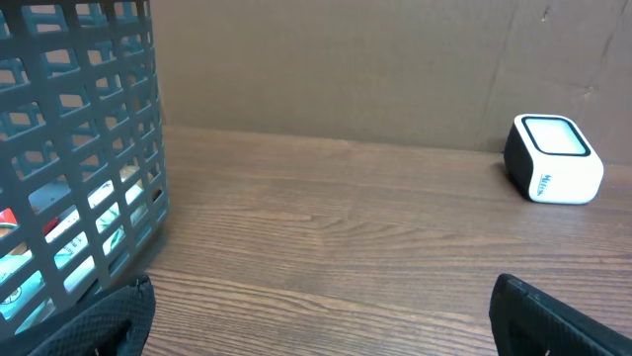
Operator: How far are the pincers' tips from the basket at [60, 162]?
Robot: Roughly 186 millimetres
